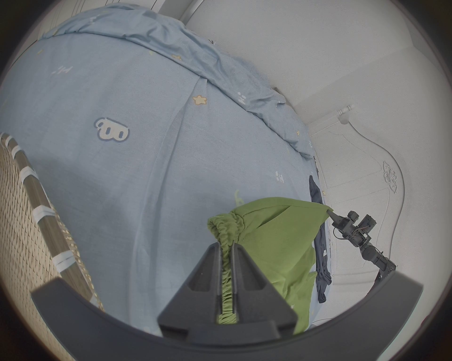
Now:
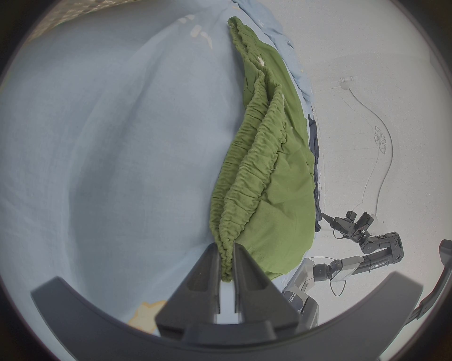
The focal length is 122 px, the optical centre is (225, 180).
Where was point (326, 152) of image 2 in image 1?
[334, 203]
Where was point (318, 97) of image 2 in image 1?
[318, 140]
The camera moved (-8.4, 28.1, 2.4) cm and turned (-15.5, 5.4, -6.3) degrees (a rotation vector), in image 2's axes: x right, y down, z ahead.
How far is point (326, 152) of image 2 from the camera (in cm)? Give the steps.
In image 1: (334, 203)
Lens distortion: too large to triangulate
Depth ≈ 80.6 cm
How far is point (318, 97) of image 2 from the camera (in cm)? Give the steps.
In image 1: (318, 140)
Lens distortion: too large to triangulate
Depth ≈ 87.1 cm
